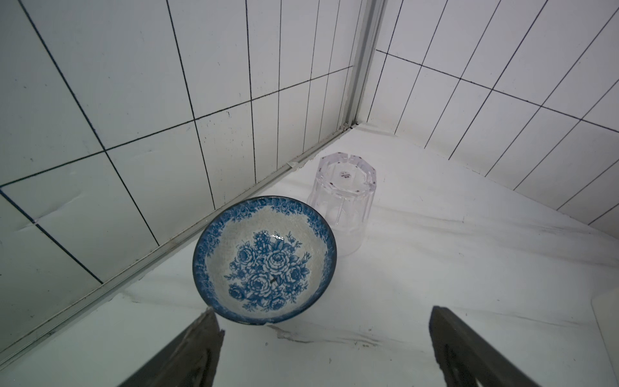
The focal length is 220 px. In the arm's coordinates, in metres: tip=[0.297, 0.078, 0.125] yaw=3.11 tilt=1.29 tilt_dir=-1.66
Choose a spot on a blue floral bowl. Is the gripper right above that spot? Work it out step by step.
Blue floral bowl: pixel (265, 262)
Spot straight below the gripper: (292, 372)
Offset right in the picture ≈ -0.037 m
Offset up in the picture ≈ 0.088 m
Picture right, in the arm's axes = (cos(yaw), sin(yaw)) = (cos(3.11), sin(3.11)) = (-1.000, 0.032)
Picture up, in the arm's axes = (-sin(yaw), cos(yaw)) = (-0.032, -1.000)
Move = offset right · picture right + offset up · picture up = -0.037 · (-1.000, 0.032) + 0.088 · (-0.032, -1.000) = (0.034, -0.089) m
Goal = tip + move = (0.297, 0.078) + (0.034, -0.089) = (0.331, -0.011) m
Length of the move = √(0.034² + (-0.089)²) = 0.095 m
Lined up (within 0.02 m)? 0.095 ≥ 0.02, so no
